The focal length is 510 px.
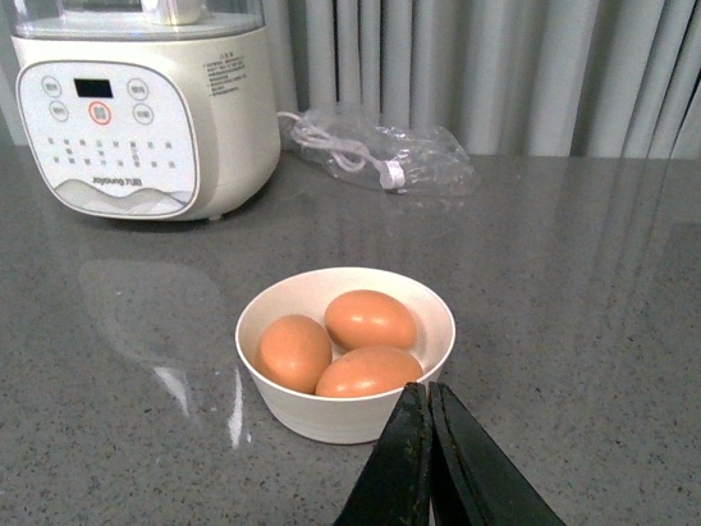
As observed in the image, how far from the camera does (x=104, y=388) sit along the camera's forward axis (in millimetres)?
306

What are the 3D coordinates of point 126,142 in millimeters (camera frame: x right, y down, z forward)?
(-186, -99, 432)

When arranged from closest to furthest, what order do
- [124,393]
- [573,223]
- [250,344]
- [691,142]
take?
[250,344]
[124,393]
[573,223]
[691,142]

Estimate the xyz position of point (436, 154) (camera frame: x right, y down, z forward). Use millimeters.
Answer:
(95, -119, 561)

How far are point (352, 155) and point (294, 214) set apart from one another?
0.413 ft

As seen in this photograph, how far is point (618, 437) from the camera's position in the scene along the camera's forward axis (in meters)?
0.261

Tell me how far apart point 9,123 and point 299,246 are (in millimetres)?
552

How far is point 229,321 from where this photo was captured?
14.28 inches

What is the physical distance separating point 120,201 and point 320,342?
27.8 cm

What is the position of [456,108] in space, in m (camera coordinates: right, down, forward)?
(0.145, -0.211, 0.697)

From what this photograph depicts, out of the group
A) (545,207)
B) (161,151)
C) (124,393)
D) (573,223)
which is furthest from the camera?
(545,207)

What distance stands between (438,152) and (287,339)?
1.167ft

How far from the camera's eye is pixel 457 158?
0.568 meters

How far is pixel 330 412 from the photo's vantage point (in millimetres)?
235

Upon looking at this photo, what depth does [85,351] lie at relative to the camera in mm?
337

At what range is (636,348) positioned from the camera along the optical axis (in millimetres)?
326

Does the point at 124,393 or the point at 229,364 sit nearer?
the point at 124,393

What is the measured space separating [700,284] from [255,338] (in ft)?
1.153

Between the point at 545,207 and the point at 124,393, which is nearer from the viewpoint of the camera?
the point at 124,393

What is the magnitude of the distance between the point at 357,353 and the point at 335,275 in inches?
3.05

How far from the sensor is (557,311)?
366mm

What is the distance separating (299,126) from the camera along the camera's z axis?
673 millimetres

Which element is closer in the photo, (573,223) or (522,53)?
(573,223)
